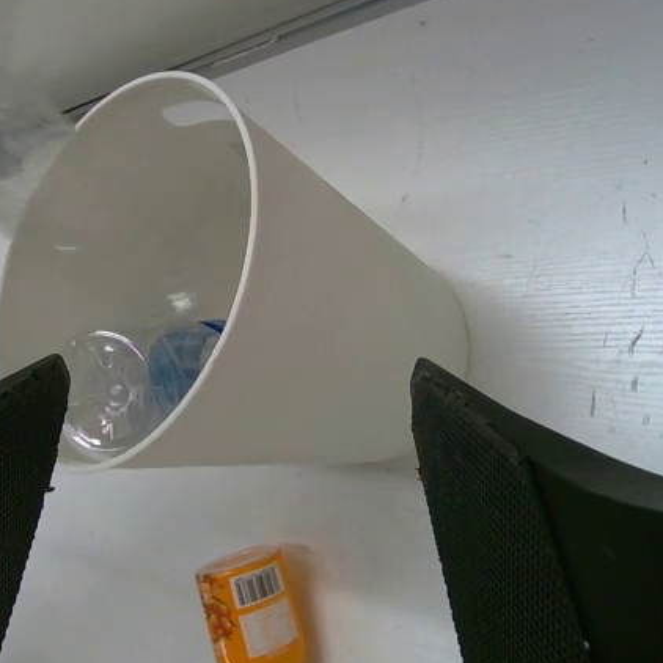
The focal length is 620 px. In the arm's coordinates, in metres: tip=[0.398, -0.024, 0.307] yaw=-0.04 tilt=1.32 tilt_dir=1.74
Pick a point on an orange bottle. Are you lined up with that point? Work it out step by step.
Orange bottle: pixel (249, 599)
Going straight down, the gripper lands at: (568, 465)
Offset right in the image ≈ -0.196 m
Offset up in the image ≈ -0.079 m
Image right, in the arm's axes = (cos(yaw), sin(yaw)) = (cos(-0.04), sin(-0.04)) = (0.999, -0.040)
Image up, in the arm's axes = (-sin(yaw), cos(yaw)) = (0.040, 0.999)
Move = offset right × image right + offset up × image up = -0.196 × (0.999, -0.040) + (-0.079) × (0.040, 0.999) = (-0.199, -0.071) m
New position = tip + move = (0.398, -0.024) + (-0.199, -0.071) = (0.199, -0.095) m
Length of the move = √((-0.199)² + (-0.071)²) = 0.211 m
Lined up (within 0.02 m)? 0.211 ≥ 0.02, so no
